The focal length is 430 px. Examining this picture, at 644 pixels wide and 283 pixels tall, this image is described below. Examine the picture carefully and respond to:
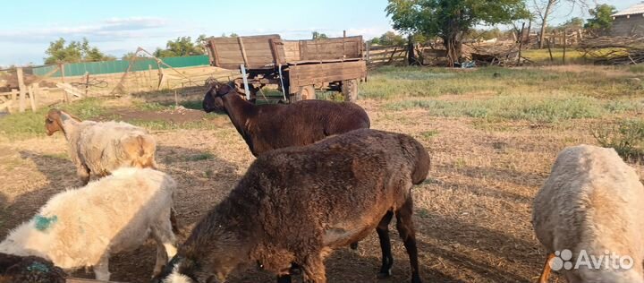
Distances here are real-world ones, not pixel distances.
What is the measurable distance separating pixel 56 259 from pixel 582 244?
4.69m

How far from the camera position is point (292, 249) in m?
3.46

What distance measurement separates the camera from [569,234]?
349cm

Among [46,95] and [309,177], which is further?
[46,95]

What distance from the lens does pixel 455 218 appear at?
6117 millimetres

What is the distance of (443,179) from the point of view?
303 inches

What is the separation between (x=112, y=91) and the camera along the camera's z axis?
84.9 ft

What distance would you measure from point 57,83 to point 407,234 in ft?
81.1

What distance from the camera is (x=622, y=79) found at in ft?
66.4

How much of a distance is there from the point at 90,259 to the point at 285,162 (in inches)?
95.2

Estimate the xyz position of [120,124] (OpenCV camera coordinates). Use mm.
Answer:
(-3500, -303, 7445)

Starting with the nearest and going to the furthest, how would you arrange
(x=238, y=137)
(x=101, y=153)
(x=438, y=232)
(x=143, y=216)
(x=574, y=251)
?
(x=574, y=251) < (x=143, y=216) < (x=438, y=232) < (x=101, y=153) < (x=238, y=137)

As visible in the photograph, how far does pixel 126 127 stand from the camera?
7199 millimetres

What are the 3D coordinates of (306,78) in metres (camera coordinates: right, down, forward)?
(-0.52, -2.10, 14.27)

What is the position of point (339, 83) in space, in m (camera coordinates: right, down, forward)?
(0.68, -2.24, 16.66)

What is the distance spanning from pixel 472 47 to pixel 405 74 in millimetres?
11268

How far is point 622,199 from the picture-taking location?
3541 mm

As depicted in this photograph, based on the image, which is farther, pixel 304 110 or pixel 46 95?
pixel 46 95

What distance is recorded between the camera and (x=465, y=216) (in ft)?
20.2

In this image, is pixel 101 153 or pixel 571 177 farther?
pixel 101 153

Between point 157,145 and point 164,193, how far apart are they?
714cm

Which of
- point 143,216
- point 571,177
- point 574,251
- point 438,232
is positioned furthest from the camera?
point 438,232

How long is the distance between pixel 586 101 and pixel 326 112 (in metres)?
11.1
